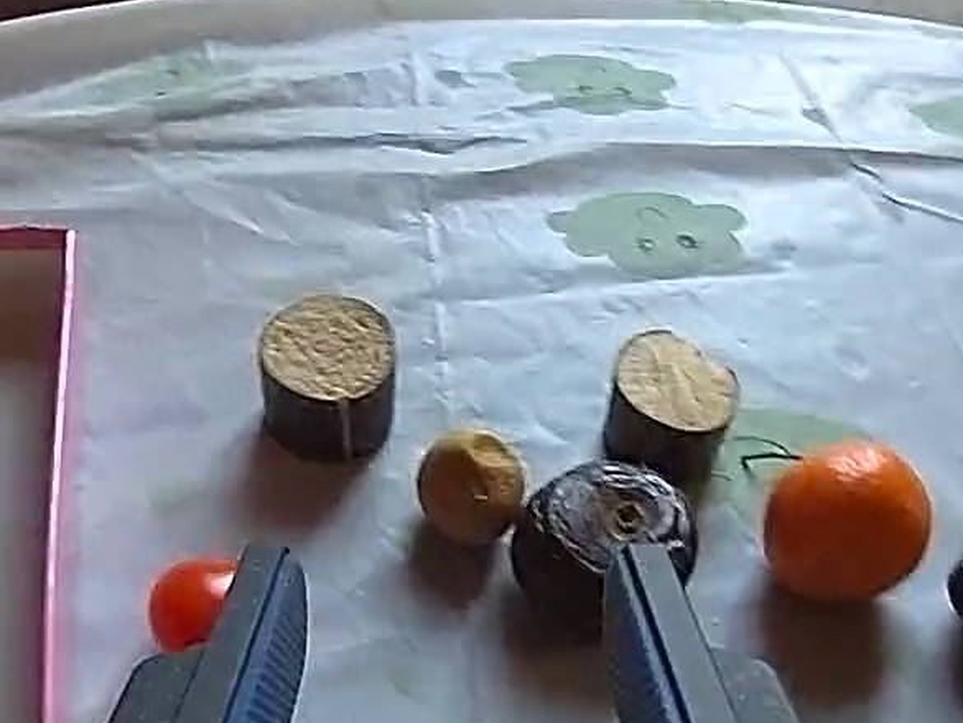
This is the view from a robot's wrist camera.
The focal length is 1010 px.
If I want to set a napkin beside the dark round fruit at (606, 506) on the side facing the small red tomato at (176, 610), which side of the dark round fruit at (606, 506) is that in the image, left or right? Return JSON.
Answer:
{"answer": "left"}
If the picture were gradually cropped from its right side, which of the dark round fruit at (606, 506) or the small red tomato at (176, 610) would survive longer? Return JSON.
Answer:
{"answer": "the small red tomato"}
